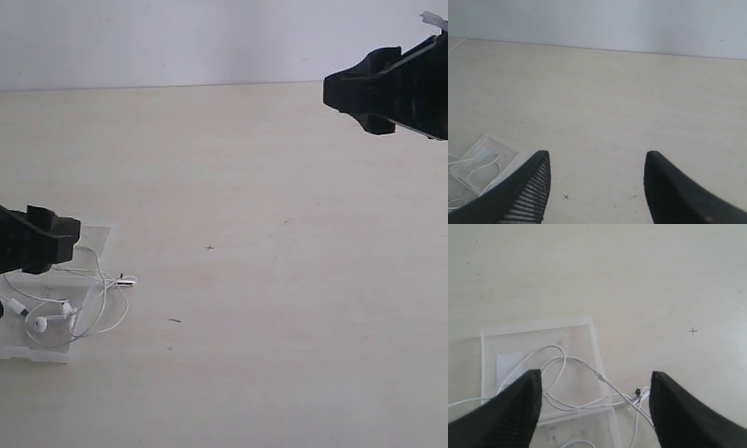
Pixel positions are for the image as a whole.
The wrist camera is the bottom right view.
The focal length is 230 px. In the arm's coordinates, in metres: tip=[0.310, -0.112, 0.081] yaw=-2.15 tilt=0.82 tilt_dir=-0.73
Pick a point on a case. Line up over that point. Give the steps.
Case: pixel (579, 341)
Where the gripper would land: (580, 409)
Offset right in the picture ≈ -0.003 m
Offset up in the picture ≈ 0.070 m
Picture right, in the arm's axes = (cos(yaw), sin(yaw)) = (cos(-2.15), sin(-2.15)) = (-0.547, -0.837)
Picture up, in the arm's axes = (-sin(yaw), cos(yaw)) = (0.837, -0.547)
Move = offset right · picture right + offset up · picture up = -0.003 · (-0.547, -0.837) + 0.070 · (0.837, -0.547) = (0.060, -0.036) m
Target = tip + move = (0.310, -0.112) + (0.060, -0.036) = (0.370, -0.148) m
Distance to move = √(0.060² + (-0.036)²) = 0.070 m
Lined up before the move (within 0.02 m)? 0.070 ≥ 0.02, so no
